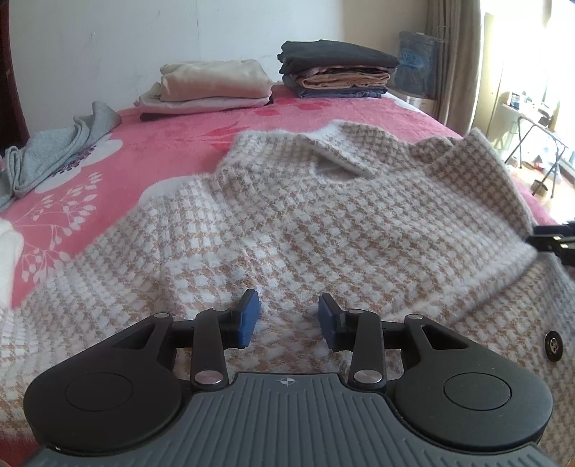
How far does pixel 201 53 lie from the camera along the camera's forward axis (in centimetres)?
111.2

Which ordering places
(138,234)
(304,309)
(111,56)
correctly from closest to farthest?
(304,309) → (138,234) → (111,56)

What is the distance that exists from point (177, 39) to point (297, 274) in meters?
1.454

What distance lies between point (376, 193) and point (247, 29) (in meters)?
1.366

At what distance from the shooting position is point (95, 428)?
0.036m

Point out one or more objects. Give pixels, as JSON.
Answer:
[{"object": "grey garment", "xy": [54, 155]}]

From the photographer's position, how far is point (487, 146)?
249 mm

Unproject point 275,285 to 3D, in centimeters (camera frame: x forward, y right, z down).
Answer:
(16.7, -0.8, 3.0)

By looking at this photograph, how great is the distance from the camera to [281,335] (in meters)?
0.143

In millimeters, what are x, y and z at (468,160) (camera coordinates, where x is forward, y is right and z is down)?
(257, 212, -91)

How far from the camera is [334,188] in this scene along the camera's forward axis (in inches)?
9.84

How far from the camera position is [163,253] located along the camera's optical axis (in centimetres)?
17.9

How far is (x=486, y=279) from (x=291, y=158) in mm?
231

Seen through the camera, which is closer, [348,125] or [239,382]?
[239,382]

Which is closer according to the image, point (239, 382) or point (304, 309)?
point (239, 382)

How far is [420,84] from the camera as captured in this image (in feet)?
4.021

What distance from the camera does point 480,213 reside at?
9.06 inches

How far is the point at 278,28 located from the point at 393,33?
0.701 meters
